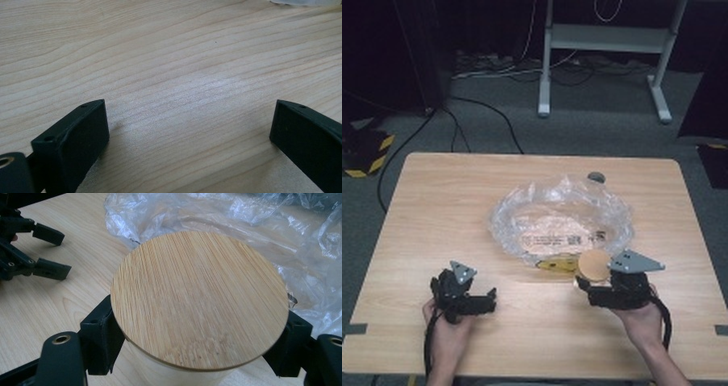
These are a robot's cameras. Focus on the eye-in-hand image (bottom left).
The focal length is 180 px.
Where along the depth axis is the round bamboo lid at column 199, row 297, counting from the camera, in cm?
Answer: About 6 centimetres
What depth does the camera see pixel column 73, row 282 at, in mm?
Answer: About 249 millimetres
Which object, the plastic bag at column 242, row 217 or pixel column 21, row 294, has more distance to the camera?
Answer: The plastic bag at column 242, row 217
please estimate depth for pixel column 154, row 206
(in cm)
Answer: About 28 centimetres
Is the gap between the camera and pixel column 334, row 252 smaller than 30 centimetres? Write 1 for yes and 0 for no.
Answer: 1
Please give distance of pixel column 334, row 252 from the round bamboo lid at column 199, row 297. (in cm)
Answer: About 19 centimetres
